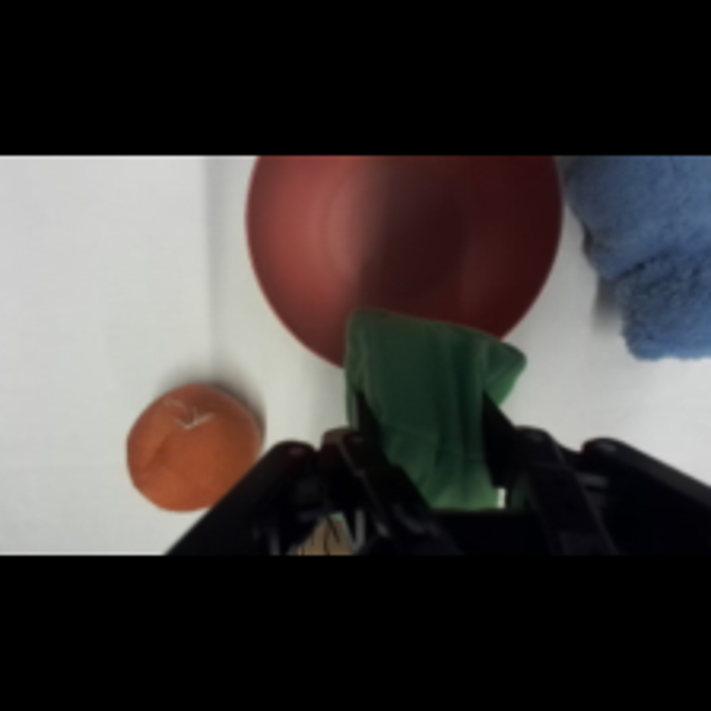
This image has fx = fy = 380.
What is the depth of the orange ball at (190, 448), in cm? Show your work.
Real size ~ 8.8 cm
Edge pixels: (145, 494), (237, 402)
Size in pixels = sqrt((237 - 145)**2 + (494 - 402)**2) = 130 px
Depth = focal length * real size / size in pixels = 380 * 8.8 / 130 = 25.7 cm
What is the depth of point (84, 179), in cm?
28.0
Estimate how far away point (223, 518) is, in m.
0.086
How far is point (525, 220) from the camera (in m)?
0.231
